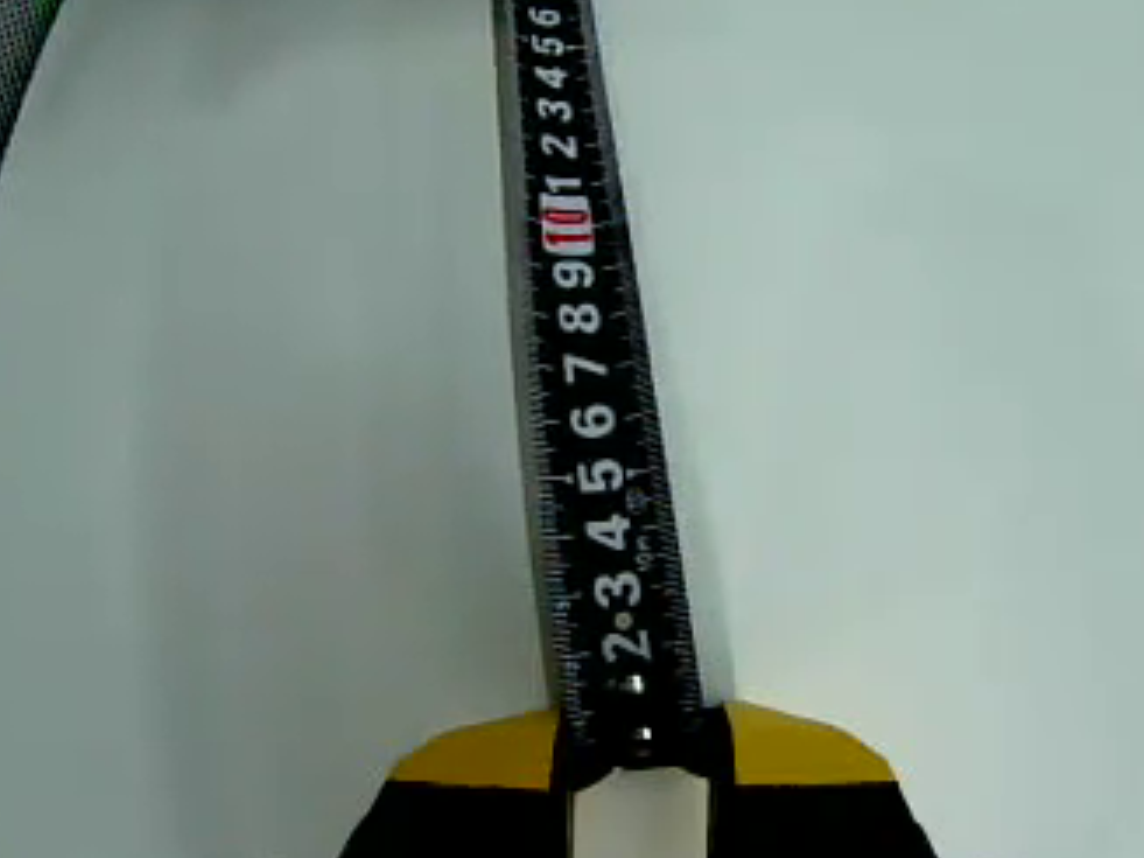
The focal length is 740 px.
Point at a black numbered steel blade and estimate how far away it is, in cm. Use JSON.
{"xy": [603, 509], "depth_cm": 11.7}
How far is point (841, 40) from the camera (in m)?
0.165
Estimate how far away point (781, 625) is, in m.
0.128
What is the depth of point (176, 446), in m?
0.142
